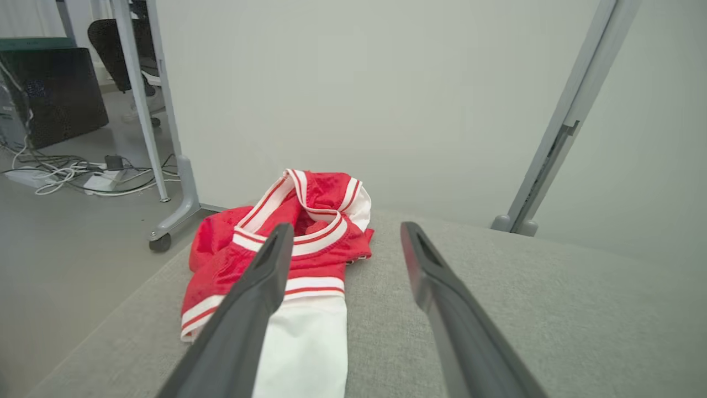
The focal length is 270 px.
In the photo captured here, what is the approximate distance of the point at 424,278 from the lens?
7.9 centimetres

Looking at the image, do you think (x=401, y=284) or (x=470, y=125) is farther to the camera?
(x=470, y=125)

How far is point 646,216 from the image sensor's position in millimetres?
654

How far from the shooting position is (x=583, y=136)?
605mm

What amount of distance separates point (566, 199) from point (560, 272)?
18.45 inches

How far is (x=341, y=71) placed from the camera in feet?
2.096

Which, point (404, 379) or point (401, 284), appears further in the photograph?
point (401, 284)

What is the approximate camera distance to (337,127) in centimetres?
70.9

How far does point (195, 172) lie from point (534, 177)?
100.0 cm

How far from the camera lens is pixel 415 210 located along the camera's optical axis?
0.771m

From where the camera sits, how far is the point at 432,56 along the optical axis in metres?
0.588

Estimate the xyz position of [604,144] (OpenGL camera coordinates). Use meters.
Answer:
(0.579, 0.154, -0.601)

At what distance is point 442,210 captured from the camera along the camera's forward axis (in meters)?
0.761

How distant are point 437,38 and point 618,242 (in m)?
0.718

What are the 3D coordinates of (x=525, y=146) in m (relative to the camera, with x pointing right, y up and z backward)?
(0.411, 0.154, -0.639)

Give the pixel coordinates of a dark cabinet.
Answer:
(52, 94)

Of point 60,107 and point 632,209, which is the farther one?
point 60,107

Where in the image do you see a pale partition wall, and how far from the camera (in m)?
(359, 99), 0.663 m

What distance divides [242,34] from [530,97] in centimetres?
68.8
